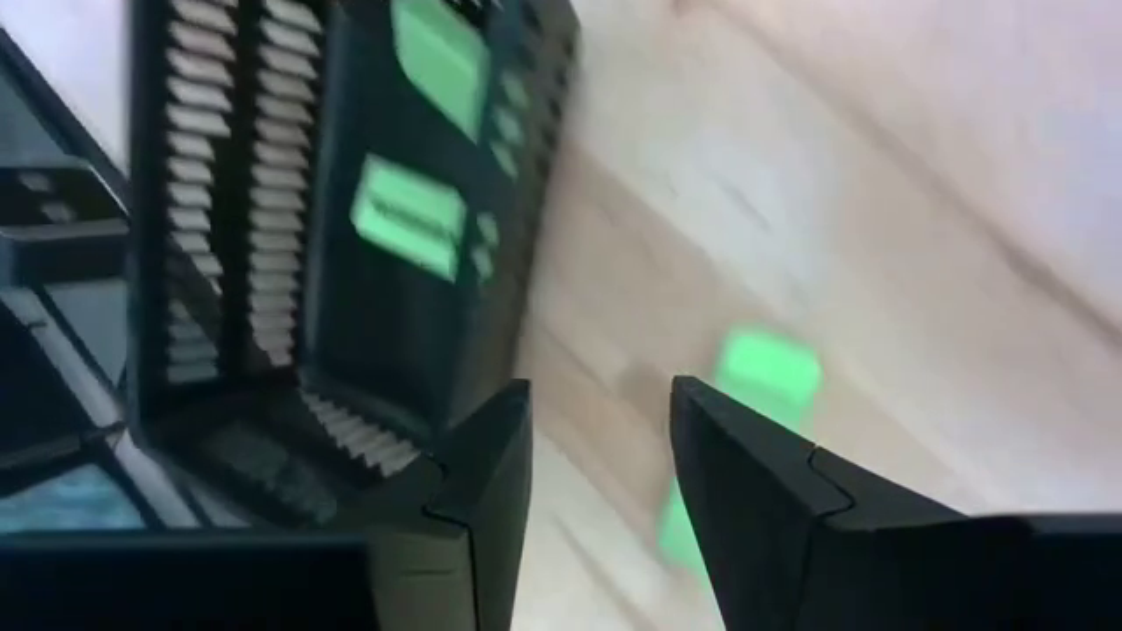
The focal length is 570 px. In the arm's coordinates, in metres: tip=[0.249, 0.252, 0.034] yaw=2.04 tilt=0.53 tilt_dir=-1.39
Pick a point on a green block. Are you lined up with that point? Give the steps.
Green block: at (407, 209)
Going straight down, the gripper lands at: (683, 354)
Offset right in the picture: about -0.073 m
Offset up in the picture: about 0.035 m
Picture right, in the arm's axes = (cos(yaw), sin(yaw)) = (cos(2.04), sin(2.04)) = (-0.452, 0.892)
Picture up, in the arm's axes = (-sin(yaw), cos(yaw)) = (-0.892, -0.452)
Move = offset right * picture right + offset up * picture up = -0.073 * (-0.452, 0.892) + 0.035 * (-0.892, -0.452) = (0.002, -0.081) m
Goal = tip + move = (0.249, 0.252) + (0.002, -0.081) = (0.251, 0.171) m
Distance to move = sqrt(0.002^2 + (-0.081)^2) = 0.081 m
Lined up (within 0.02 m)? 0.081 >= 0.02, so no
